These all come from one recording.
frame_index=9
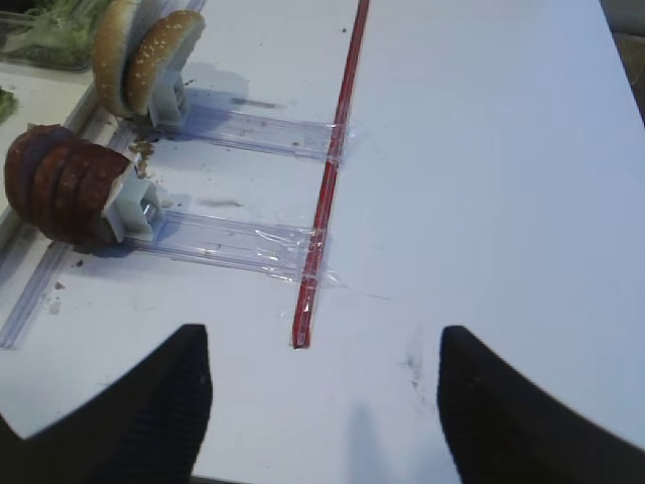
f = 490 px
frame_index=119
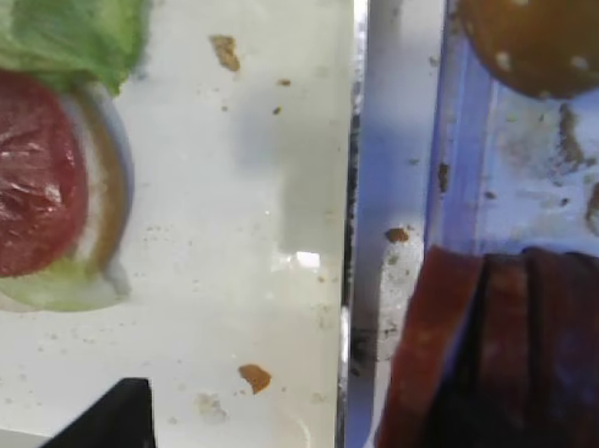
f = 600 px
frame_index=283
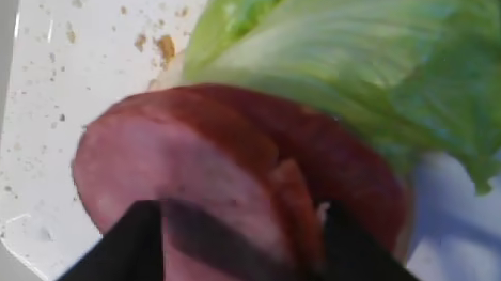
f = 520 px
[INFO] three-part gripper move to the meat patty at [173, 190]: 1.4 cm left, then 1.6 cm up, then 0.4 cm back
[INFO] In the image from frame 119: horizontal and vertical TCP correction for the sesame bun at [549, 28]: 3.6 cm right, then 7.4 cm up
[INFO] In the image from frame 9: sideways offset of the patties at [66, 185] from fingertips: 14.7 cm left
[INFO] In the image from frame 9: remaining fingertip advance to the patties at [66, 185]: 17.5 cm
